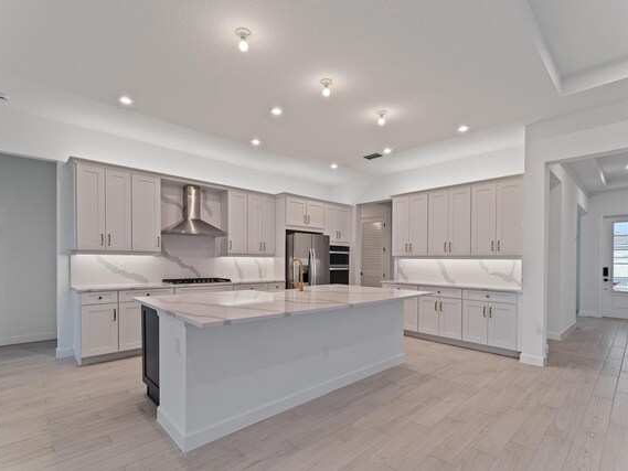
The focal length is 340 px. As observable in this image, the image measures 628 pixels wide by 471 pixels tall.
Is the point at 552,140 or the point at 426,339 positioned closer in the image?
the point at 552,140

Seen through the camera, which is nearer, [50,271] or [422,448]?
[422,448]

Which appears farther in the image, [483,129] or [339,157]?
[339,157]

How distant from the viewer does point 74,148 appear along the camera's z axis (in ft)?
14.6

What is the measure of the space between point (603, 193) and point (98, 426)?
31.9ft

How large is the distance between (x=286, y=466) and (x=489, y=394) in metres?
2.20

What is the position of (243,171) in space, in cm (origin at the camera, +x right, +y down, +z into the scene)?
(-133, -121, 636)

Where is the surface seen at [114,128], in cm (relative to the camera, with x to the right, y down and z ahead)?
(-271, -145, 455)

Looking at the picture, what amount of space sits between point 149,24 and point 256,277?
4.52 m

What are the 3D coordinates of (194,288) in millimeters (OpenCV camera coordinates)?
(-1753, 779, 4946)

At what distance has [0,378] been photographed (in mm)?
3509

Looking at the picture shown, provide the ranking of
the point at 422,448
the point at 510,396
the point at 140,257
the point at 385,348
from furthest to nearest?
the point at 140,257 > the point at 385,348 > the point at 510,396 > the point at 422,448

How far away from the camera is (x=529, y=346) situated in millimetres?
4246

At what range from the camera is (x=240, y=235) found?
576 cm

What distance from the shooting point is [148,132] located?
15.5ft

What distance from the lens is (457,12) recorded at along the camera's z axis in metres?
2.25

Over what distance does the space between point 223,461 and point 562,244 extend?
231 inches

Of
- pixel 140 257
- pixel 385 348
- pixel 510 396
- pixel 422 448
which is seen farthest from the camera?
pixel 140 257

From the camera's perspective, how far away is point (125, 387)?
332 centimetres

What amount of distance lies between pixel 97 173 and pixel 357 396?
405 cm

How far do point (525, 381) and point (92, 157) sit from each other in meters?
5.97

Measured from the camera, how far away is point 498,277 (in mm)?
5204

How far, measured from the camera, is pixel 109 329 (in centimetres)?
414
